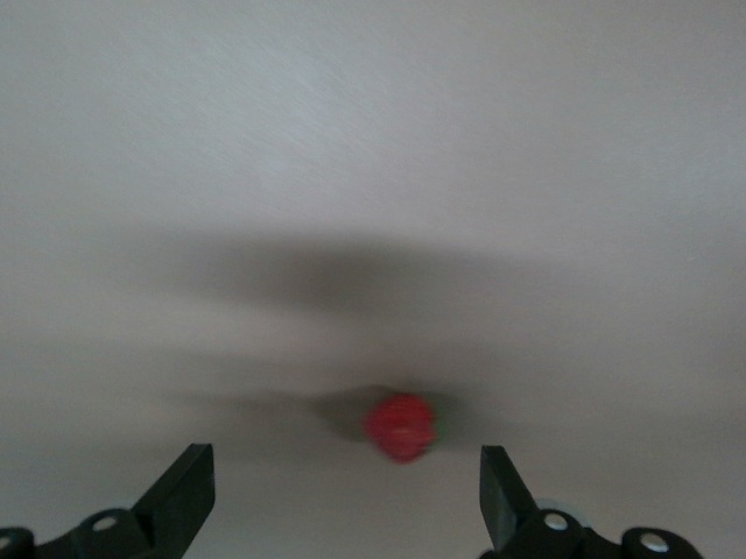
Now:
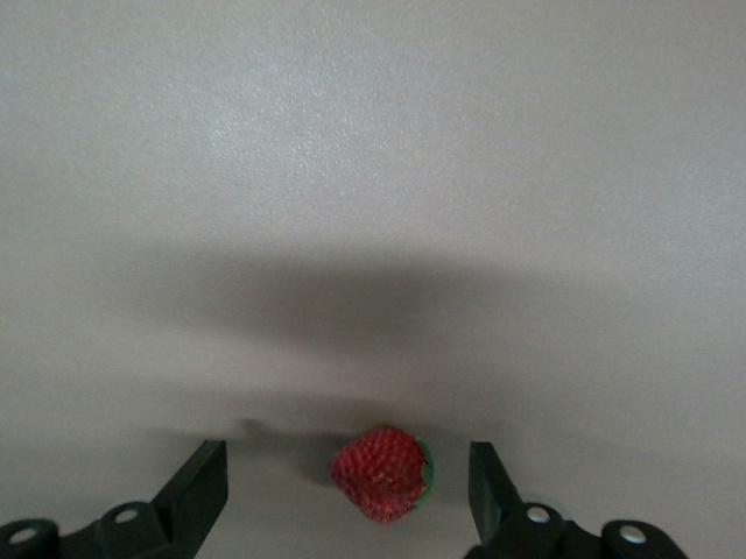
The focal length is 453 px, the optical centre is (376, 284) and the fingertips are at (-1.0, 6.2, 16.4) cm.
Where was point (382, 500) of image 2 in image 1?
[401, 449]
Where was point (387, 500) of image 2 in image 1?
[405, 449]
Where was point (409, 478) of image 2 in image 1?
[423, 431]
